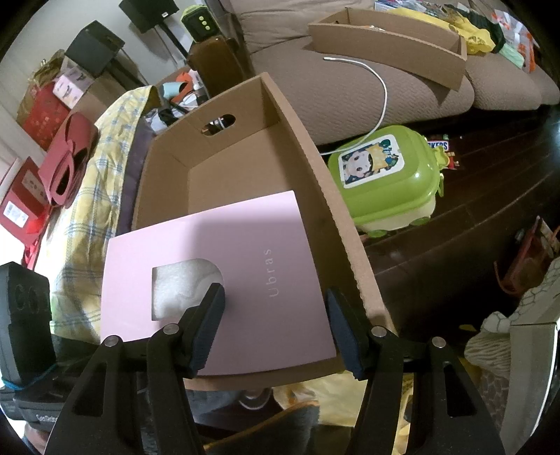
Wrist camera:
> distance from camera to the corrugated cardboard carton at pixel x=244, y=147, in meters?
0.376
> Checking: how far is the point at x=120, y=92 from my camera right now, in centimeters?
61.1
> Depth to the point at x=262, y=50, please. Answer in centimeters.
49.8
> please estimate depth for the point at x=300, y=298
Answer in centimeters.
11.4
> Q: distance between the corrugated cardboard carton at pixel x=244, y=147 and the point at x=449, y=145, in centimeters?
80.2
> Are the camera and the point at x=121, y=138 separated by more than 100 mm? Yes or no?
Yes
